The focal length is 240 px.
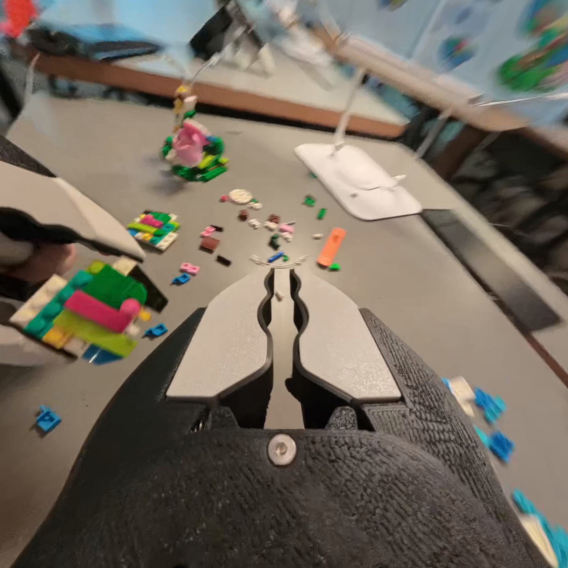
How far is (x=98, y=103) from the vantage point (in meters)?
0.38

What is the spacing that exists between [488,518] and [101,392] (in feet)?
0.68

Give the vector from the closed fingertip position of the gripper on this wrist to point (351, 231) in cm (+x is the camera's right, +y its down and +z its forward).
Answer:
(10.1, -7.0, 20.7)

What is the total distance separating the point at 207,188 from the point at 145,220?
0.11 meters

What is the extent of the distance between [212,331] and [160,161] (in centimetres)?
34.6

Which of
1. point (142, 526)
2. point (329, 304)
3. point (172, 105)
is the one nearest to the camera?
point (142, 526)

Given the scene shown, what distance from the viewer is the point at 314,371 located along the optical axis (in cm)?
7.1

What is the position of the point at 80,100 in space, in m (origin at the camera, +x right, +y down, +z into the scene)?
(-0.316, -0.285, 0.370)

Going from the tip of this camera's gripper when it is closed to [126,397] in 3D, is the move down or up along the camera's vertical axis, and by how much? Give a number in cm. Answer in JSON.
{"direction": "down", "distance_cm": 3.8}

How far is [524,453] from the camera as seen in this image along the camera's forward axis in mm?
218

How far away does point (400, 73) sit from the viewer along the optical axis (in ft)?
1.04

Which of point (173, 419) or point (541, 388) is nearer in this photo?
point (173, 419)

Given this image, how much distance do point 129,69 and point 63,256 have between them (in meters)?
0.39

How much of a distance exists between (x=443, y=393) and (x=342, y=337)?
0.102 ft

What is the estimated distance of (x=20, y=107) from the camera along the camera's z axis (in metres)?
0.39

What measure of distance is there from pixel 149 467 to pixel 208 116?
21.54 inches

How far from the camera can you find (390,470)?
0.05 meters

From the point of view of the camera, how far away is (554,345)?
0.32 metres

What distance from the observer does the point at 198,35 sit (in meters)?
0.46

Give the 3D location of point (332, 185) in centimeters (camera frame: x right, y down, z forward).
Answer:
(8.3, -16.9, 40.8)

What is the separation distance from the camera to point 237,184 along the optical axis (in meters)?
0.35

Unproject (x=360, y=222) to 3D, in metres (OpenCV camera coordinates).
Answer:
(0.119, -0.096, 0.372)

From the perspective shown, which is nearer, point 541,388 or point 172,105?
point 541,388

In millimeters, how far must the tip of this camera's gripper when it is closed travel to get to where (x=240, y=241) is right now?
152

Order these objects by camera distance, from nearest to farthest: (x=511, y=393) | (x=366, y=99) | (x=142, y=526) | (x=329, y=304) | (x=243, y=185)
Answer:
(x=142, y=526) < (x=329, y=304) < (x=511, y=393) < (x=243, y=185) < (x=366, y=99)

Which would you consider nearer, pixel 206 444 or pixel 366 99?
pixel 206 444

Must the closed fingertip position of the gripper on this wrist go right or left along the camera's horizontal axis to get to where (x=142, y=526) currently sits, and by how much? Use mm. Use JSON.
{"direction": "left", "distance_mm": 23}
